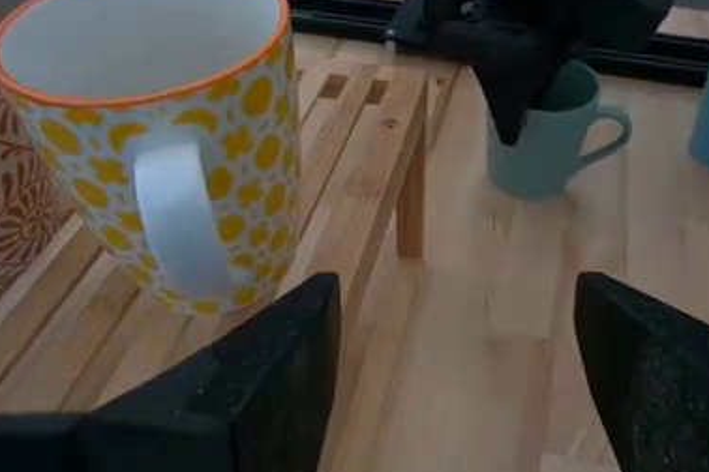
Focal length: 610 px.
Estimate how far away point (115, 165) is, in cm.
16.4
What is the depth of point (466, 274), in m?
0.458
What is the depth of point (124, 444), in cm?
4.2
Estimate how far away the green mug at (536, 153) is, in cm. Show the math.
Physical size ≈ 11.2 cm
Edges: (498, 187), (599, 100)
Size in pixels = sqrt((599 - 498)^2 + (187 - 100)^2) = 133 px
Distance = focal length * physical size / size in pixels = 610 * 11.2 / 133 = 51.4 cm
